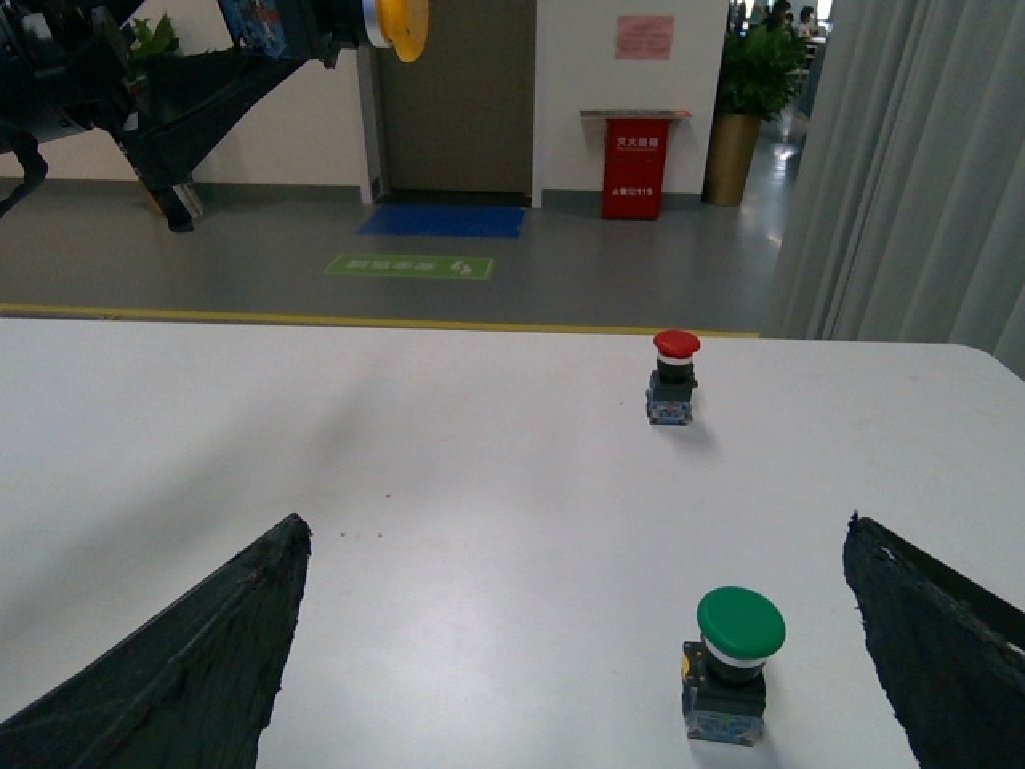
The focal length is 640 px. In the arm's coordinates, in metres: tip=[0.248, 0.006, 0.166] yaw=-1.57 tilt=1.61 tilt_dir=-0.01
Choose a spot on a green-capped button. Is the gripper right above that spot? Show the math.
Green-capped button: at (732, 662)
Spot straight below the gripper: below the picture
Gap right in the picture ≈ 0.081 m
Gap up in the picture ≈ 0.107 m
Picture right, in the arm's axes = (cos(yaw), sin(yaw)) = (cos(-1.57), sin(-1.57)) = (0.001, -1.000)
Picture up, in the arm's axes = (-sin(yaw), cos(yaw)) = (1.000, 0.001)
Move = gap right * picture right + gap up * picture up = 0.081 * (0.001, -1.000) + 0.107 * (1.000, 0.001) = (0.107, -0.081) m
New position = tip + move = (0.248, 0.006) + (0.107, -0.081) = (0.355, -0.075) m
Length of the move = sqrt(0.107^2 + (-0.081)^2) = 0.134 m
Lined up (within 0.02 m)? 0.134 >= 0.02, so no
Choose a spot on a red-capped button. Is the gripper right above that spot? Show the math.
Red-capped button: at (673, 377)
Spot straight below the gripper: below the picture
Gap right in the picture ≈ 0.119 m
Gap up in the picture ≈ 0.391 m
Picture right, in the arm's axes = (cos(yaw), sin(yaw)) = (cos(-1.57), sin(-1.57)) = (0.001, -1.000)
Picture up, in the arm's axes = (-sin(yaw), cos(yaw)) = (1.000, 0.001)
Move = gap right * picture right + gap up * picture up = 0.119 * (0.001, -1.000) + 0.391 * (1.000, 0.001) = (0.391, -0.119) m
New position = tip + move = (0.248, 0.006) + (0.391, -0.119) = (0.639, -0.113) m
Length of the move = sqrt(0.391^2 + (-0.119)^2) = 0.409 m
Lined up (within 0.02 m)? 0.409 >= 0.02, so no
